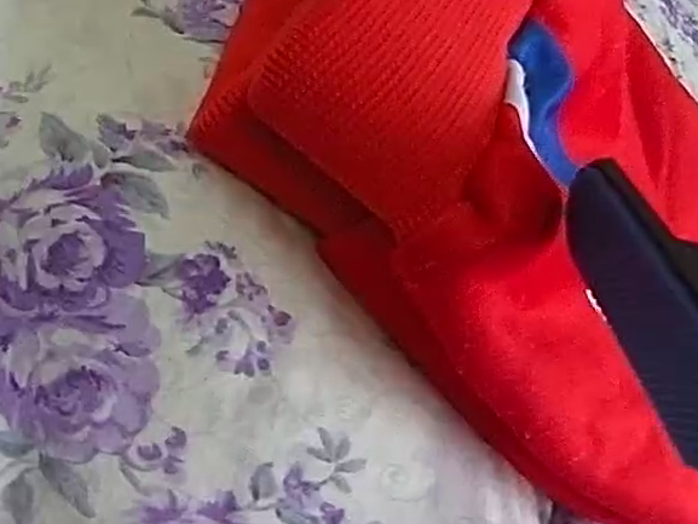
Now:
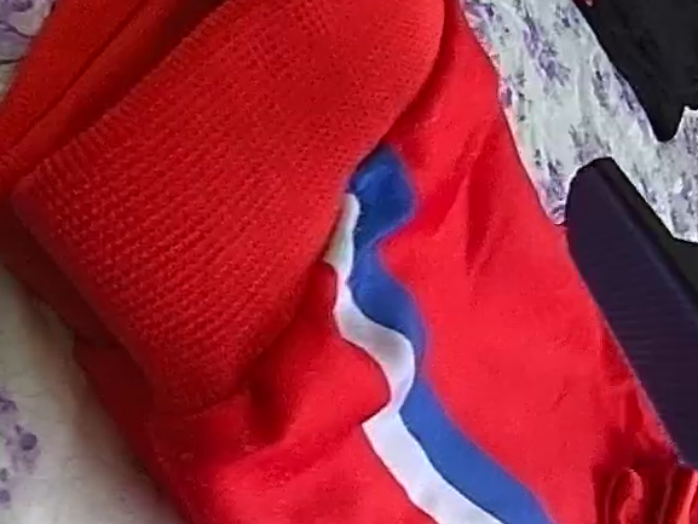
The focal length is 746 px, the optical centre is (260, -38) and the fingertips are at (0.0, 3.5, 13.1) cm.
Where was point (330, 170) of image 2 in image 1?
[490, 31]
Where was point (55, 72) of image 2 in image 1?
[257, 36]
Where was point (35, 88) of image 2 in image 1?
[245, 46]
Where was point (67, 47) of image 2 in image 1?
[261, 23]
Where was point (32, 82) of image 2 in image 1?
[240, 44]
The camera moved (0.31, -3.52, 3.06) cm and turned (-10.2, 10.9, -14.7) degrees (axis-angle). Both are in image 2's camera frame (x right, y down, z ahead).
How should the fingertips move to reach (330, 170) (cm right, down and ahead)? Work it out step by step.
Same point in image 1: (490, 31)
Lens distortion: small
Without the rotation = (490, 31) rotated by (10.2, -10.9, 14.7) degrees = (335, -65)
Shift in y = -65 - 170 = -235 px
Pixels from centre = -65 - (-38) = -27 px
Depth = (focal length * move down - pixels from centre * move ahead) / shift = (746 * (-3.52) - (-27) * 3.06) / (-235) = (-2625.92 - (-82.62)) / (-235) = -2543.3 / (-235) = 10.8 cm
Right of the camera = (x - centre x) * depth / focal length = (330 - 260) * 10.8 / 746 = 1.0 cm
Down from the camera = (y - centre y) * depth / focal length = (170 - (-38)) * 10.8 / 746 = 3.0 cm
From the fingertips = (right, down, depth) - fingertips = (1.0, 3.0, 10.8) - (0.0, 3.5, 13.1) = (1.0, -0.5, -2.3) cm
Is that point where the fingertips would close? yes
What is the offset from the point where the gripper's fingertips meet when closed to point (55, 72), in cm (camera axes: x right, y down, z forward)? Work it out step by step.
Same point in image 1: (257, 36)
Lens distortion: small
Without the rotation = (257, 36) rotated by (10.2, -10.9, 14.7) degrees = (113, -118)
Shift in y = -118 - 72 = -190 px
Pixels from centre = -118 - (-38) = -80 px
Depth = (focal length * move down - pixels from centre * move ahead) / shift = (746 * (-3.52) - (-80) * 3.06) / (-190) = (-2625.92 - (-244.8)) / (-190) = -2381.12 / (-190) = 12.5 cm
Right of the camera ≈ -3.6 cm
Down from the camera ≈ 1.9 cm
From the fingertips = (right, down, depth) - fingertips = (-3.6, 1.9, 12.5) - (0.0, 3.5, 13.1) = (-3.6, -1.6, -0.6) cm
Is that point where the fingertips would close? maybe
